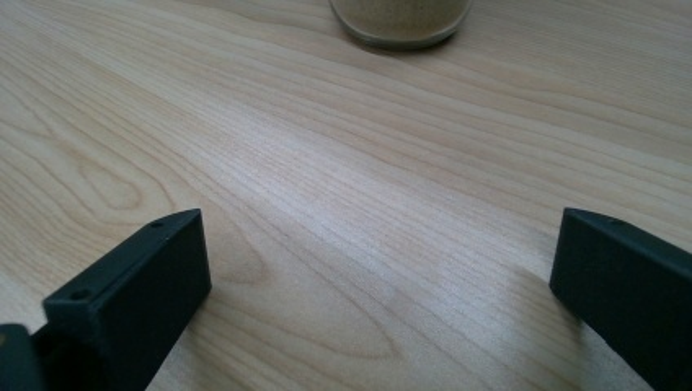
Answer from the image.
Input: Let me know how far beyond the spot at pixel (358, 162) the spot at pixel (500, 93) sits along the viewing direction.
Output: The depth offset of the spot at pixel (500, 93) relative to the spot at pixel (358, 162) is 26 millimetres.
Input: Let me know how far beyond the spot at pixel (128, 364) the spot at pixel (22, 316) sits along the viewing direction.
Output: The depth offset of the spot at pixel (22, 316) relative to the spot at pixel (128, 364) is 37 millimetres.
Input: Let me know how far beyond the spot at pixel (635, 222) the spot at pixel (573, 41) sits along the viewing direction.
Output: The depth offset of the spot at pixel (573, 41) relative to the spot at pixel (635, 222) is 66 millimetres.
